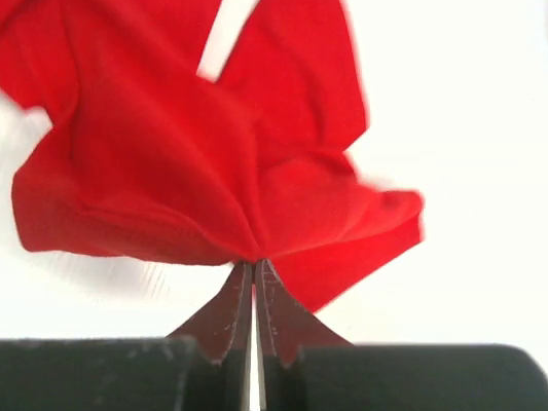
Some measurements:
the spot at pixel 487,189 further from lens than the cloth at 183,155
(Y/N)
Y
